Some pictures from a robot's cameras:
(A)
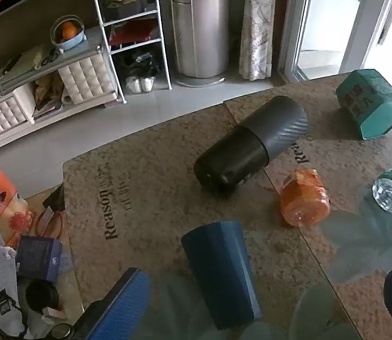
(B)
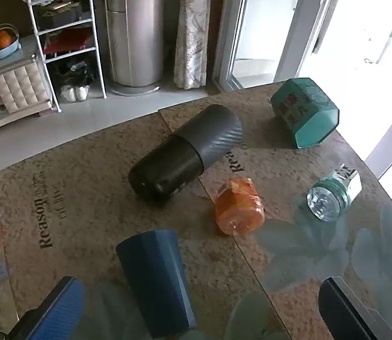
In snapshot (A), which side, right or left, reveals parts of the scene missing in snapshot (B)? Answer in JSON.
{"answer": "left"}
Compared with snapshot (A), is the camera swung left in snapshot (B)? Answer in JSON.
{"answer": "no"}
